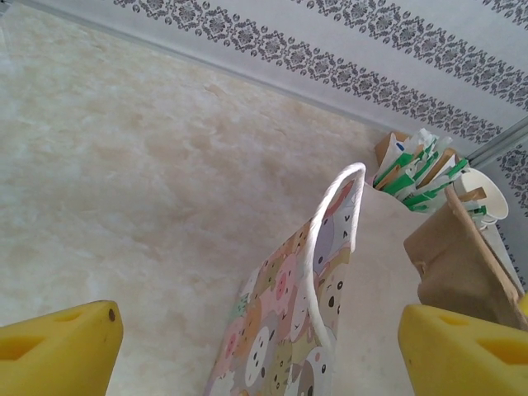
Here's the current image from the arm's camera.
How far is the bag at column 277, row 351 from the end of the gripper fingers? around 6.8 inches
